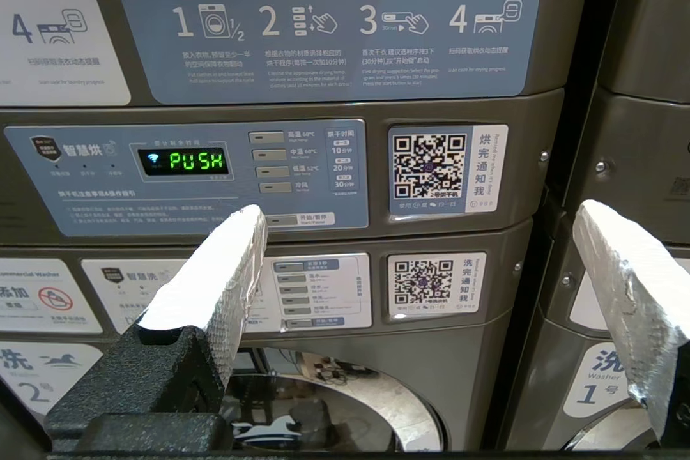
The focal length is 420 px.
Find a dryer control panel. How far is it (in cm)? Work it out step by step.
Position in the image: (188, 173)
Edge pixels: (33, 181), (365, 174)
Apparent size = sqrt((365 - 33)^2 + (181 - 174)^2) = 332 px
Physical size: about 27.9 cm
Distance = focal length * physical size / apparent size = 420 * 27.9 / 332 = 35.3 cm
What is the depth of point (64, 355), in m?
0.482
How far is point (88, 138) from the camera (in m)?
0.326
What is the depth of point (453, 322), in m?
0.479
